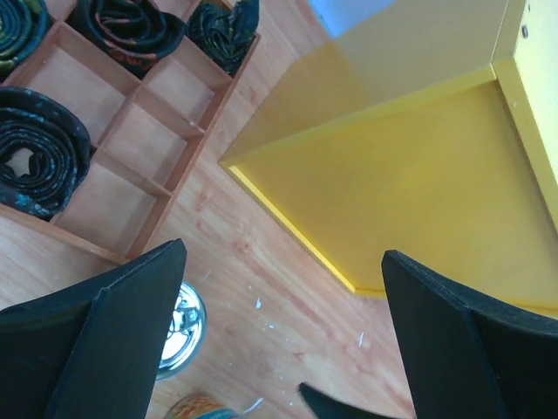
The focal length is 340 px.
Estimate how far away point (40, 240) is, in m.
0.32
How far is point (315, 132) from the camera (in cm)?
32.7
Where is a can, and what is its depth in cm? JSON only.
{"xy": [187, 331], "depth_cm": 29.9}
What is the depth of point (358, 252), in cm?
49.6
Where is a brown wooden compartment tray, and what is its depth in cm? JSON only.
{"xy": [150, 126], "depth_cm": 40.0}
